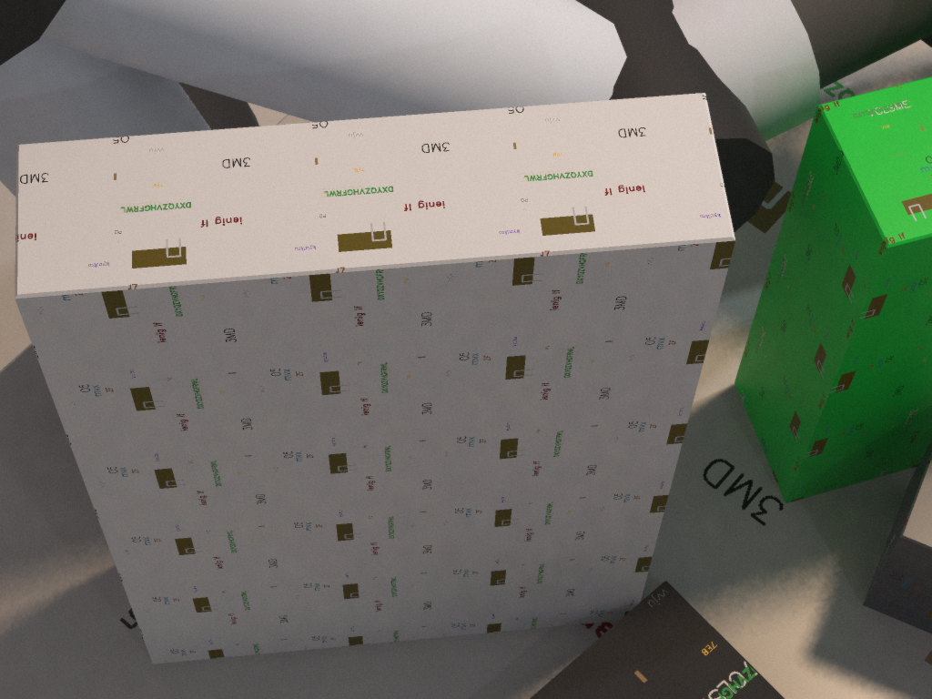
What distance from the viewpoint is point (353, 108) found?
616mm

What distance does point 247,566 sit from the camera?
26.87 inches

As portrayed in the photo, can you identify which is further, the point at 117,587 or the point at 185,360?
the point at 117,587

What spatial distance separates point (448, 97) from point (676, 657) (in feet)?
0.823

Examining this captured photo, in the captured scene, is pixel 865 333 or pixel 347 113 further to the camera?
pixel 865 333

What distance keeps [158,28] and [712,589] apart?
350 mm

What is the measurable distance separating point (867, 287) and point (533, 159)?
0.550ft

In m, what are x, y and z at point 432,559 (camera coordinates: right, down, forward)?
(-0.012, 0.077, 0.695)

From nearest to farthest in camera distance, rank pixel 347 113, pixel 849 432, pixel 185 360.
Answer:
pixel 185 360 → pixel 347 113 → pixel 849 432

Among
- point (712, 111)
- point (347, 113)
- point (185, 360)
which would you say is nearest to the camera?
point (185, 360)

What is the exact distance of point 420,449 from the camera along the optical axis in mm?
613

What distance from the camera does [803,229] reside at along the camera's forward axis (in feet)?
2.273

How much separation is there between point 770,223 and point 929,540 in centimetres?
20.3

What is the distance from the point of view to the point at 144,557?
0.666 m

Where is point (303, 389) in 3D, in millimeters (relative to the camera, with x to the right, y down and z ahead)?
(-49, 12, 569)

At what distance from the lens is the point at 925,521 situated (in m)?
0.717

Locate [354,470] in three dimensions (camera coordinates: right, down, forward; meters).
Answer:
(-0.037, 0.039, 0.622)

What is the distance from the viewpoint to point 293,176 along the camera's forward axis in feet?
1.728

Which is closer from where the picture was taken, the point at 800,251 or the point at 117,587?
the point at 800,251

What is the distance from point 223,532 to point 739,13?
263 mm

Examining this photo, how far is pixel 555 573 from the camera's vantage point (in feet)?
2.361

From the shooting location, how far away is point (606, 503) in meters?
0.667

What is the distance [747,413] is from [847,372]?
0.122m
